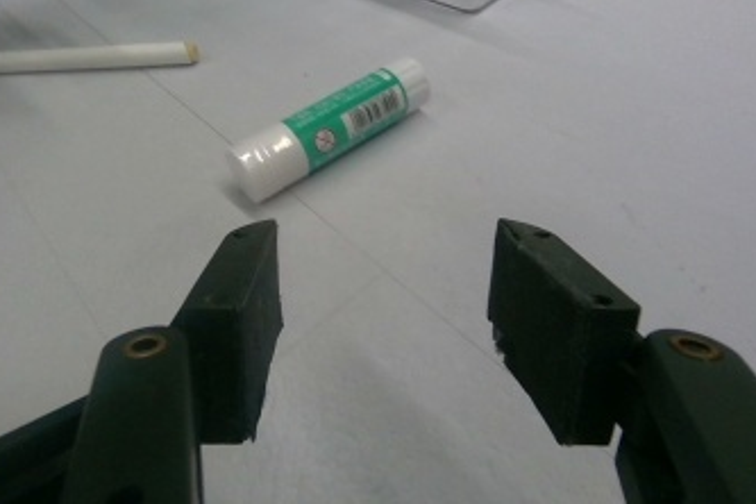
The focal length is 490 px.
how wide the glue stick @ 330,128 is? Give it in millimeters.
about 24 millimetres
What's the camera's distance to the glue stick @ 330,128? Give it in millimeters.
about 206 millimetres
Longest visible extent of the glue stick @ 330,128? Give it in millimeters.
about 96 millimetres
